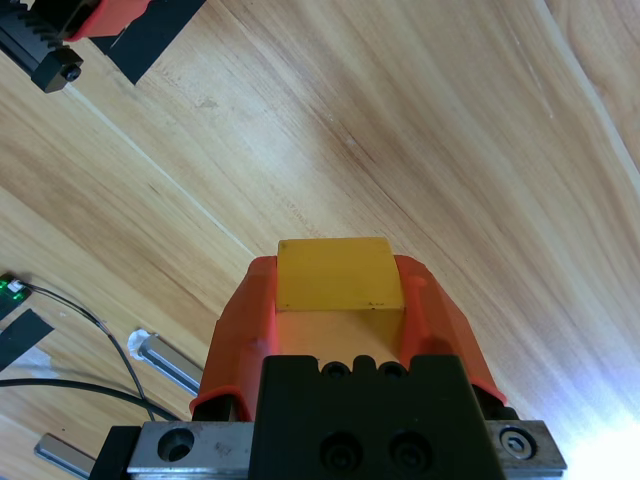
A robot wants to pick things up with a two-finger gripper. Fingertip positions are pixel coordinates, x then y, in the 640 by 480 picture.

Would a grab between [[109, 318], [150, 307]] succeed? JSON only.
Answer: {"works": false, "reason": "misses"}

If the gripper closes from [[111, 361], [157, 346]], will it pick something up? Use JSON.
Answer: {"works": false, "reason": "slips"}

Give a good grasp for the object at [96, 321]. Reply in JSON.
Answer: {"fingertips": [[97, 332], [124, 323]]}

